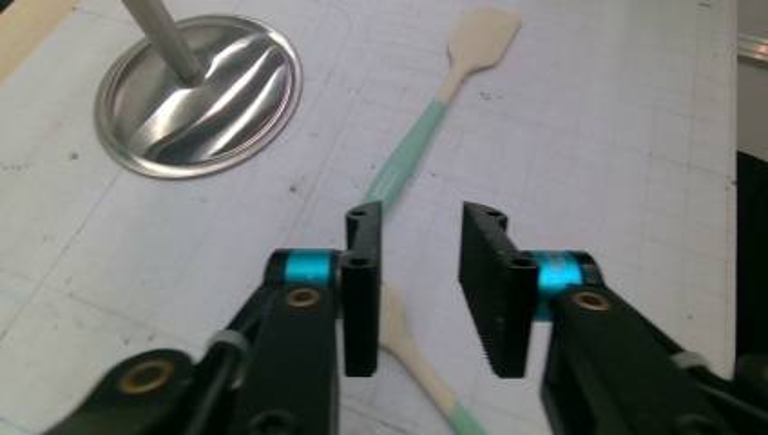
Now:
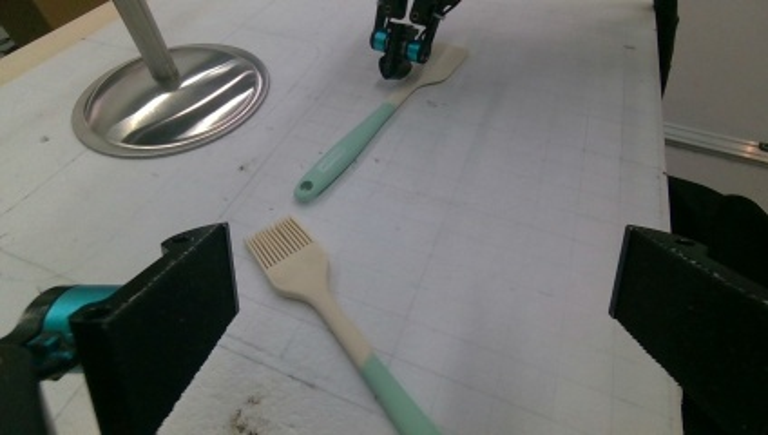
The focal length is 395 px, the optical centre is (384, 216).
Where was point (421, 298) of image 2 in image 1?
hidden
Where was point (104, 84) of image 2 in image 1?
[119, 81]
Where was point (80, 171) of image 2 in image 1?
[123, 197]
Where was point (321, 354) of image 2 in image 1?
[407, 400]
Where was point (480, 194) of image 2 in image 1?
[545, 216]
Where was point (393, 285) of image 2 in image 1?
[466, 325]
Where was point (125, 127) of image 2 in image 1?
[158, 142]
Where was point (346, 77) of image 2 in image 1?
[387, 59]
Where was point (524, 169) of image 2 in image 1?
[588, 182]
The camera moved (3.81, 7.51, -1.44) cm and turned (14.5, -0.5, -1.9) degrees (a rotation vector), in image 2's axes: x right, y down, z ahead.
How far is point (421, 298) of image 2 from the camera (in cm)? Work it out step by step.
Same point in image 1: hidden, so can't triangulate
Estimated depth ~ 19.9 cm
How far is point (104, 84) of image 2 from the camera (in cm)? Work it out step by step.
Same point in image 1: (119, 81)
Lens distortion: small
Without the rotation = (119, 81) rotated by (-14.5, 0.5, 1.9) degrees = (141, 178)
Disparity in y = 178 - 84 = 94 px
Pixels from centre = 178 - 216 = -38 px
Depth = (focal length * move down - pixels from centre * move ahead) / disparity = (395 * 7.51 - (-38) * (-1.44)) / 94 = (2966.45 - 54.72) / 94 = 2911.73 / 94 = 31.0 cm
